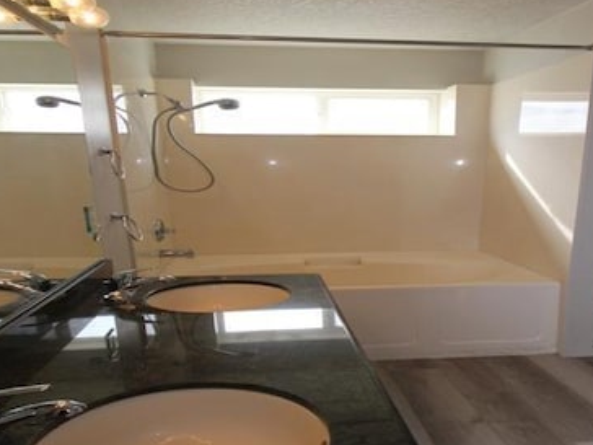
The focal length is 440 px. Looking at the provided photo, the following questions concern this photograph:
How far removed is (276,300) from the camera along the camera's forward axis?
1.59 meters

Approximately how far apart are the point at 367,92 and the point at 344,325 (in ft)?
8.93

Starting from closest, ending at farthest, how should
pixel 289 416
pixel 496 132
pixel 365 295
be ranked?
pixel 289 416, pixel 365 295, pixel 496 132

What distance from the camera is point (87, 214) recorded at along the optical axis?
1633 mm

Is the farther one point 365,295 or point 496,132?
point 496,132

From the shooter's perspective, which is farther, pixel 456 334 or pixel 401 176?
pixel 401 176

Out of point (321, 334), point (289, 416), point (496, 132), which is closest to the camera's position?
point (289, 416)

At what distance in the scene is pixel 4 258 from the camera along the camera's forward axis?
47.4 inches

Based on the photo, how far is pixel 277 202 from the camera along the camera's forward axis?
352cm

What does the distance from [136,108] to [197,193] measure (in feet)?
2.88

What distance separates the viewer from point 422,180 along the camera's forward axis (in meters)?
3.47

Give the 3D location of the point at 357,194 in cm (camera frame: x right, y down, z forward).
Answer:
(52, -22, 351)

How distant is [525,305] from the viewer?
2543 mm

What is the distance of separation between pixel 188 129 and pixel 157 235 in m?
0.90

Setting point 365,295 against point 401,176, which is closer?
point 365,295

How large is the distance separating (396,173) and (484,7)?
1.40 m

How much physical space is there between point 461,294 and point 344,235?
1215 mm

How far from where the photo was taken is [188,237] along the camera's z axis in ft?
11.7

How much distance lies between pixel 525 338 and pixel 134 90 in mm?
2806

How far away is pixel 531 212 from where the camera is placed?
2782 millimetres

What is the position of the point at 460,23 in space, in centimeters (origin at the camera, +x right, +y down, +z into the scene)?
(103, -124, 265)

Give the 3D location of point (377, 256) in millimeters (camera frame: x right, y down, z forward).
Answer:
(677, 281, 3500)

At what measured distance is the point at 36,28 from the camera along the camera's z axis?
142 cm
